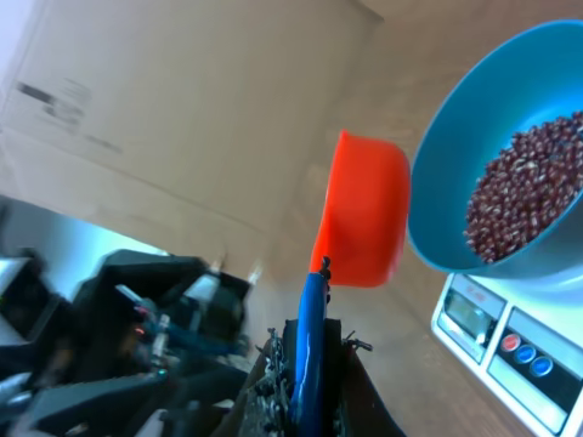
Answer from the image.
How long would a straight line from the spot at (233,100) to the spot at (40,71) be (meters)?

0.406 meters.

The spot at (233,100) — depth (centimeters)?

96.8 centimeters.

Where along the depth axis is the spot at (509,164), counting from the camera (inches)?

11.3 inches.

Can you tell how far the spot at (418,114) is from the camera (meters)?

0.570 meters.

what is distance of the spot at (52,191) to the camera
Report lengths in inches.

38.7 inches.

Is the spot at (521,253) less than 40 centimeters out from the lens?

Yes.

